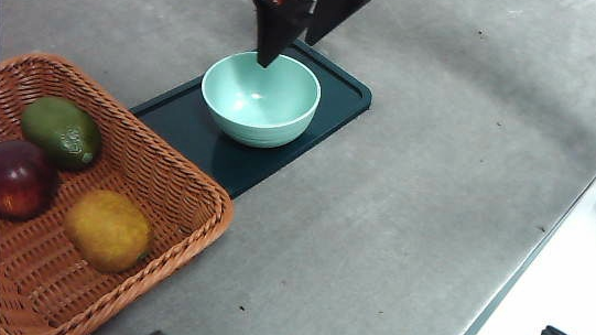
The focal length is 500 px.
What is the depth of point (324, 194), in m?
0.520
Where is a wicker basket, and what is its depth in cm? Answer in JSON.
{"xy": [150, 160], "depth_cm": 45.4}
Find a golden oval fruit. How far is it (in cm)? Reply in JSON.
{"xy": [107, 229], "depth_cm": 39.8}
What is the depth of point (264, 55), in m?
0.515
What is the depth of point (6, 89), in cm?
48.7
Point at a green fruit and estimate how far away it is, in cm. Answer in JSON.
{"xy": [63, 130], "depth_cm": 44.6}
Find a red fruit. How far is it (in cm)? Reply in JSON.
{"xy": [19, 179], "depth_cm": 41.0}
